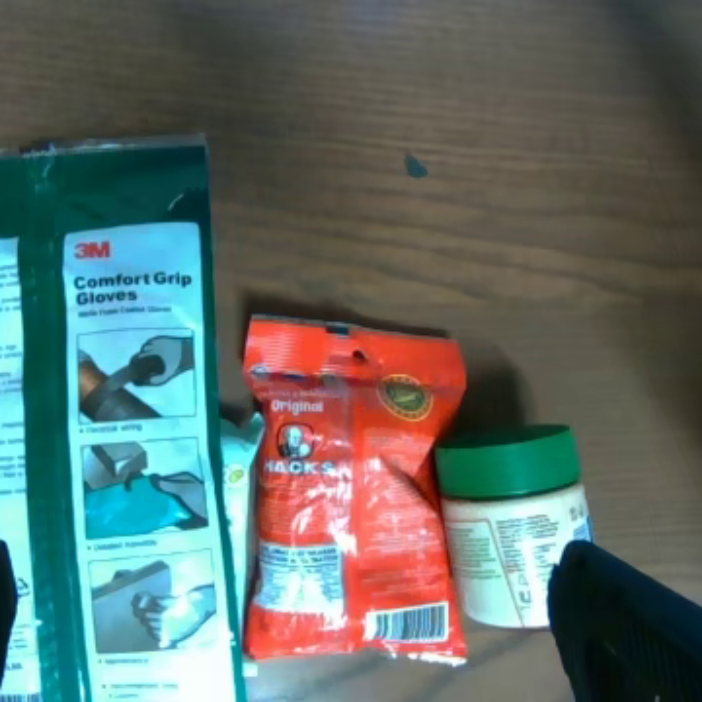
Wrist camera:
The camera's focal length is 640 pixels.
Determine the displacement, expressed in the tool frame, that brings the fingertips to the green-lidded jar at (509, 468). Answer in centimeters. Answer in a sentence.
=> You'd move 10.4cm to the right, 9.9cm down and 16.0cm forward.
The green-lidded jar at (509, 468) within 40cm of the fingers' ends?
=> yes
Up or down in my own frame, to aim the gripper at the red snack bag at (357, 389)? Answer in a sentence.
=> To aim directly at the red snack bag at (357, 389), the end effector must shift, in its own frame, down.
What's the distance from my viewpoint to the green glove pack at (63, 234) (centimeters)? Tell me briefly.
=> Maybe 28.1cm.
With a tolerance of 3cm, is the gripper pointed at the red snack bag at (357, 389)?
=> no
